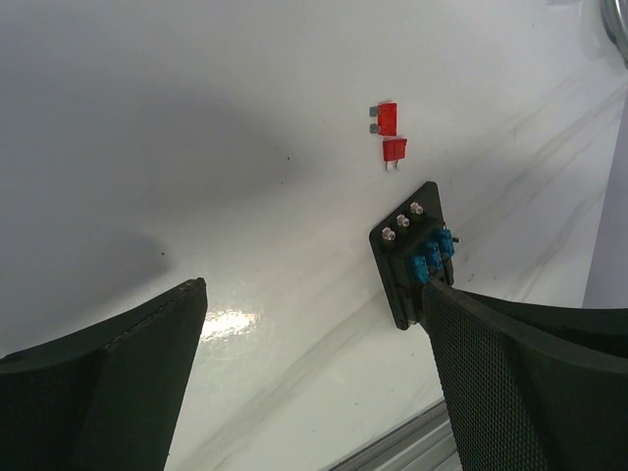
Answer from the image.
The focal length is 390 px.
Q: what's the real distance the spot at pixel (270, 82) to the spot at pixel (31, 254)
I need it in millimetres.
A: They're about 116 mm apart.
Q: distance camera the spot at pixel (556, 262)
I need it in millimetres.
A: About 488 mm from the camera.
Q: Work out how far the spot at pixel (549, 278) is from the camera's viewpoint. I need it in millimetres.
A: Maybe 482 mm.
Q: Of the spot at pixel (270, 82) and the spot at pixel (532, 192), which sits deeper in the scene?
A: The spot at pixel (532, 192) is further.
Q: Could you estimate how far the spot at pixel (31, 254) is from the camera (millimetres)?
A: The camera is 128 mm from the spot at pixel (31, 254).
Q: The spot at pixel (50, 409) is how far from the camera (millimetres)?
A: Its depth is about 71 mm.
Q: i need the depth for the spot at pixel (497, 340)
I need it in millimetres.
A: The depth is 84 mm.
